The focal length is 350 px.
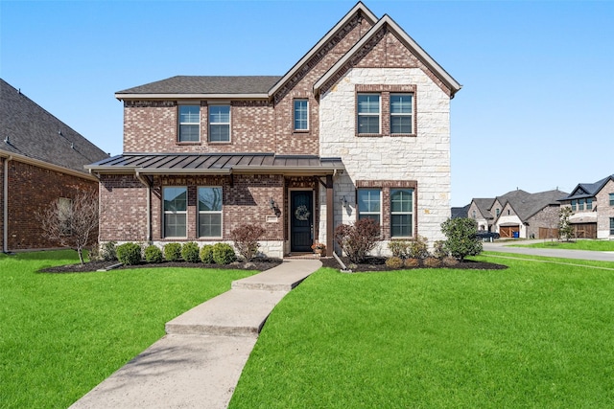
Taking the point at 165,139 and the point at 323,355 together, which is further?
the point at 165,139

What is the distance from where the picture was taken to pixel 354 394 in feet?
12.8

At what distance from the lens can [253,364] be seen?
461 centimetres

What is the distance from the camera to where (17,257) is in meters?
14.1

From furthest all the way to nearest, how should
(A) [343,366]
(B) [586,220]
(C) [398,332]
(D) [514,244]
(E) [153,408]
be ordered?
1. (B) [586,220]
2. (D) [514,244]
3. (C) [398,332]
4. (A) [343,366]
5. (E) [153,408]

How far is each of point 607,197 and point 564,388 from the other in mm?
52935

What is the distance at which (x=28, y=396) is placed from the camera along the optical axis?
3842 mm

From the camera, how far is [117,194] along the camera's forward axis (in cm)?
1338

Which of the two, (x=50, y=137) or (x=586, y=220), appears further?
(x=586, y=220)

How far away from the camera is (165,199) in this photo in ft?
44.6

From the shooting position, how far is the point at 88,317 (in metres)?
6.46

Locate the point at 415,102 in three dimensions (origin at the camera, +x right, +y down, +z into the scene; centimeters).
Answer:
(423, -395, 1362)

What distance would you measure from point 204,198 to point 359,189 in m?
6.03

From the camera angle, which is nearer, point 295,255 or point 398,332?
point 398,332

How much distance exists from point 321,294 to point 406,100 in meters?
9.15

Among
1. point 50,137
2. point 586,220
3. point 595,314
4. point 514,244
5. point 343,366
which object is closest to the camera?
point 343,366

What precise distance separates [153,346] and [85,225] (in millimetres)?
8525

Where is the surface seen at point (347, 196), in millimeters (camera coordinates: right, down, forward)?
(1573, -296, 13508)

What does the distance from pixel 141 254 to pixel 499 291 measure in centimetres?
1172

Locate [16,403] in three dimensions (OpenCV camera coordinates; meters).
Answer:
(-3.06, 2.10, 3.69)

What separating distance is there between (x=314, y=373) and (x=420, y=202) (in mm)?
10342

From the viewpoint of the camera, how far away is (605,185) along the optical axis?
146 ft

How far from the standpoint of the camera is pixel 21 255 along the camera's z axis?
1477 centimetres
